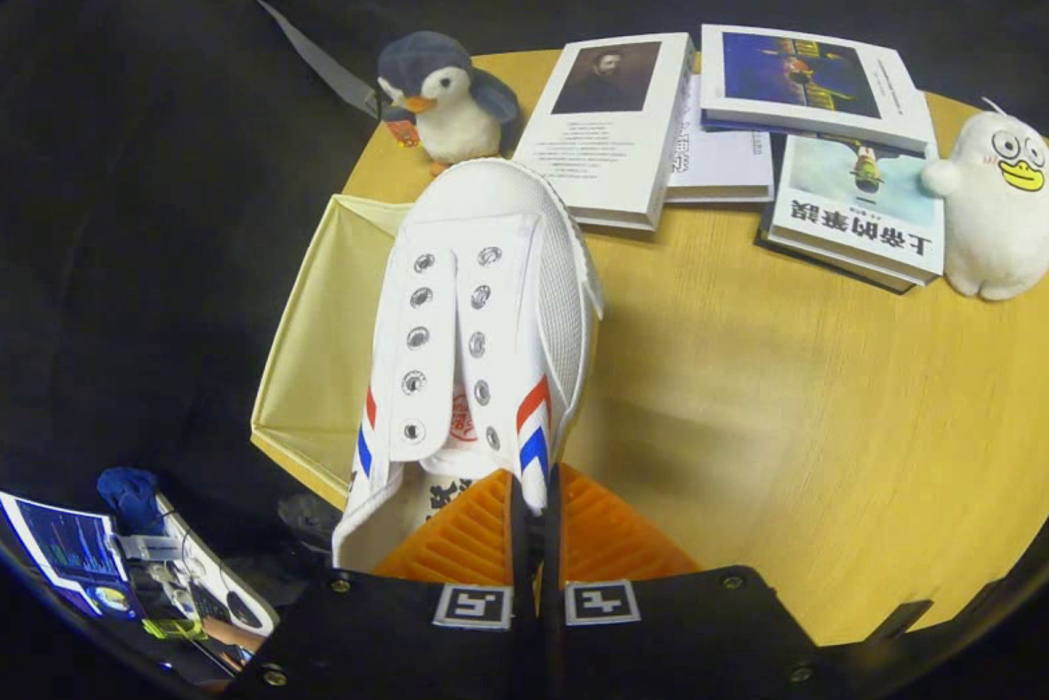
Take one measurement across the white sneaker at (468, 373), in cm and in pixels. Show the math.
True size ≈ 7.2 cm
Edges: (372, 353), (580, 397)
Size in the image = √((580 − 372)² + (397 − 353)²) = 213 px
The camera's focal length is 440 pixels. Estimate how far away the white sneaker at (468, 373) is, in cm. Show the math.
Depth = focal length × true size / size in the image = 440 × 7.2 / 213 = 14.9 cm
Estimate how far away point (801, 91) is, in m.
0.330
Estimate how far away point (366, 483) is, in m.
0.127
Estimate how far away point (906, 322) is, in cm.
31.7
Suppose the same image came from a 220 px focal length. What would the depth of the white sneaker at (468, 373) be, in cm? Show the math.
Depth = focal length × true size / size in the image = 220 × 7.2 / 213 = 7.4 cm
